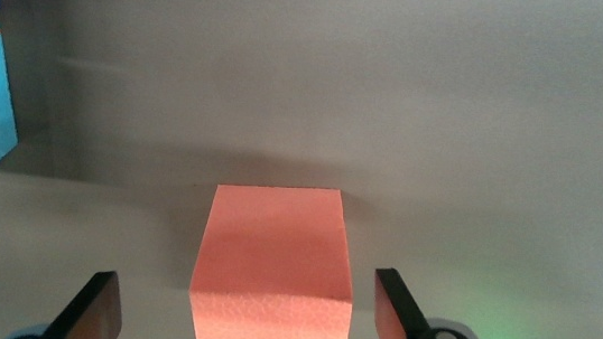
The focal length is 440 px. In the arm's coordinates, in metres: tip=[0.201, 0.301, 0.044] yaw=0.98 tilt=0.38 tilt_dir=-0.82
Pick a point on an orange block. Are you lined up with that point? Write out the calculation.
Orange block: pixel (272, 279)
Spot straight below the gripper: (248, 275)
Offset right in the picture ≈ 0.010 m
Offset up in the picture ≈ 0.007 m
Picture right, in the arm's axes = (cos(yaw), sin(yaw)) = (cos(0.98), sin(0.98)) = (0.557, 0.830)
Picture up, in the arm's axes = (-sin(yaw), cos(yaw)) = (-0.830, 0.557)
Move = offset right × picture right + offset up × picture up = 0.010 × (0.557, 0.830) + 0.007 × (-0.830, 0.557) = (0.000, 0.012) m
Target = tip + move = (0.201, 0.301) + (0.000, 0.012) = (0.201, 0.313) m
Distance to move = √(0.000² + 0.012²) = 0.012 m
Lined up (within 0.02 m)? 0.012 < 0.02, so yes
